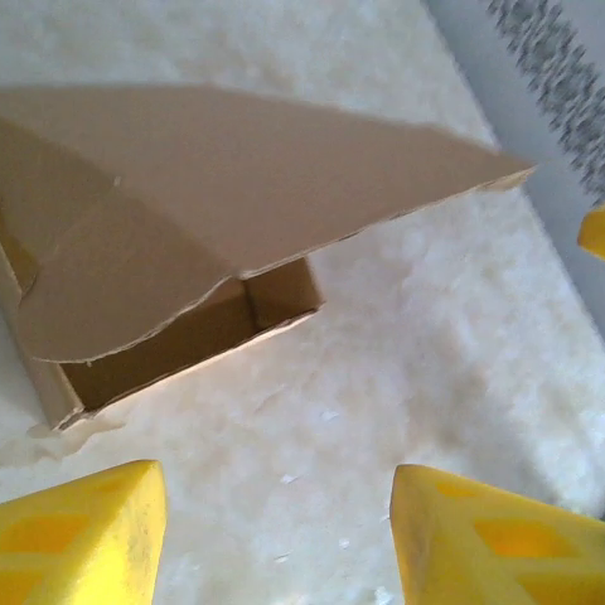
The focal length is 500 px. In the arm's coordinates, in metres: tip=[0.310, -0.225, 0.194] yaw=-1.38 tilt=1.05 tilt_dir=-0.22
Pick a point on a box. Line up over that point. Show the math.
Box: pixel (170, 240)
Spot straight below the gripper: (60, 524)
Error right in the picture ≈ -0.025 m, after correcting for the viewing angle (in raw pixels, the point is right of the landing spot)
Error up in the picture ≈ 0.048 m
Picture right, in the arm's axes = (cos(yaw), sin(yaw)) = (cos(-1.38), sin(-1.38)) = (0.190, -0.982)
Picture up, in the arm's axes = (-sin(yaw), cos(yaw)) = (0.982, 0.190)
Move = error right * picture right + error up * picture up = -0.025 * (0.190, -0.982) + 0.048 * (0.982, 0.190) = (0.042, 0.034) m
Goal = tip + move = (0.310, -0.225) + (0.042, 0.034) = (0.352, -0.191) m
Distance to move = sqrt(0.042^2 + 0.034^2) = 0.054 m
Lined up before moving (within 0.02 m)? 0.054 >= 0.02, so no
